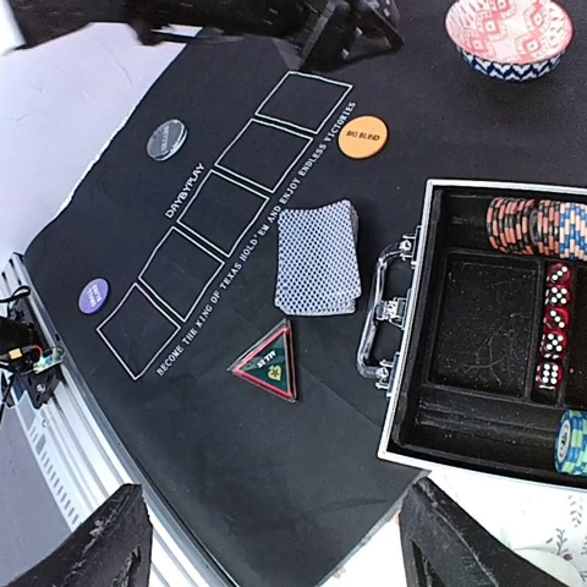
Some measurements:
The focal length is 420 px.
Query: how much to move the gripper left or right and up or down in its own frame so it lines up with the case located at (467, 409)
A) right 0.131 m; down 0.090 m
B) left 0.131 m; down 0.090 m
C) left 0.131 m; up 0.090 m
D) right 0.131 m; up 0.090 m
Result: A) right 0.131 m; down 0.090 m
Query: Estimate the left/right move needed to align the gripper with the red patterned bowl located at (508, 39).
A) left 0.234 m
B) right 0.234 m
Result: B) right 0.234 m
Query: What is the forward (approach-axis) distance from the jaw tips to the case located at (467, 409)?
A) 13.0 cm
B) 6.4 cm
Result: A) 13.0 cm
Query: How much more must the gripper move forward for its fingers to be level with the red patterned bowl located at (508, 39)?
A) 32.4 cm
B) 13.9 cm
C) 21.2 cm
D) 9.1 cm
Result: A) 32.4 cm
